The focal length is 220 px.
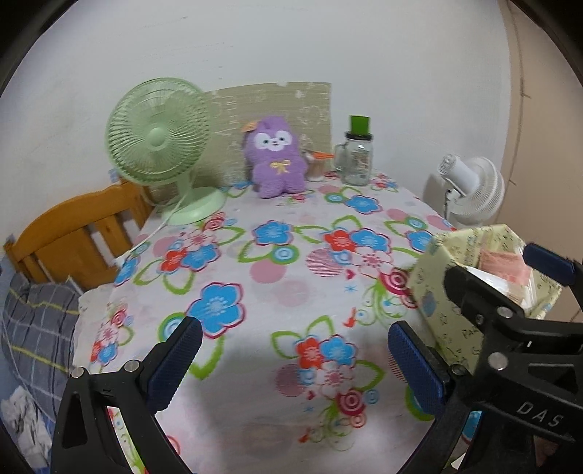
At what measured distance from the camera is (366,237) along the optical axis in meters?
0.39

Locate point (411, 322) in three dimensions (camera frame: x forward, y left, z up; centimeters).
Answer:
(24.7, -14.9, -8.6)

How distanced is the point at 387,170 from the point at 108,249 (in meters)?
1.04

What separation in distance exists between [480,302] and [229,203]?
53.2cm

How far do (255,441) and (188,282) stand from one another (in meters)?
0.25

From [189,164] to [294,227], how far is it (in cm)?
24.5

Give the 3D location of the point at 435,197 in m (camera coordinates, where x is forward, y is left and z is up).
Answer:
(0.843, -0.642, 0.257)

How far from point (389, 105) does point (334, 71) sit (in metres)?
0.22

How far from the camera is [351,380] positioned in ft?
0.66

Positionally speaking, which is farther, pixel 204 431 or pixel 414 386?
pixel 204 431

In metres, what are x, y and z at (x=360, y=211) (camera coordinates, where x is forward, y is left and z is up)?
(0.459, -0.144, 0.092)

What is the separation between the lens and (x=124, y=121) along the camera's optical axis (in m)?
0.26

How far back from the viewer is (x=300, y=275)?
0.33 metres

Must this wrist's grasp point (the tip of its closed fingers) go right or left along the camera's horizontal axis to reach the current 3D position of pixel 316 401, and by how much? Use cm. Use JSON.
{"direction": "right", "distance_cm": 2.3}

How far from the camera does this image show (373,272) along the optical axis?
0.32 m

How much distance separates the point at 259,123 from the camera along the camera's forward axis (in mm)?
510

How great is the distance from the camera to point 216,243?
1.308 feet

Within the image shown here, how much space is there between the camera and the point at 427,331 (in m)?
0.23

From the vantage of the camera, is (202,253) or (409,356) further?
(202,253)

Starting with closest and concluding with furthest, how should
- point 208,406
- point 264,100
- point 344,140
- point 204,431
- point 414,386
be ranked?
point 414,386, point 204,431, point 208,406, point 264,100, point 344,140

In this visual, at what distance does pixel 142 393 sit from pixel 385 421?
8.34 inches

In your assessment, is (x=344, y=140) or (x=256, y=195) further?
(x=344, y=140)

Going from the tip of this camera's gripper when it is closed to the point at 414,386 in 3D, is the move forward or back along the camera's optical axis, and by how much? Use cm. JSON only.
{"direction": "back", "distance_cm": 5.7}

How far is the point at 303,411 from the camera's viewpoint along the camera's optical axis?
18.0 cm

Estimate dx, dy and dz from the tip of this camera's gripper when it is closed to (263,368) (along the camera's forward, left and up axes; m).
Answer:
(0.089, 0.032, -0.088)

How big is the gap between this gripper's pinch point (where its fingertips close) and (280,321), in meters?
0.14

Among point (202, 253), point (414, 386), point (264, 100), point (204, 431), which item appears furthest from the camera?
point (264, 100)
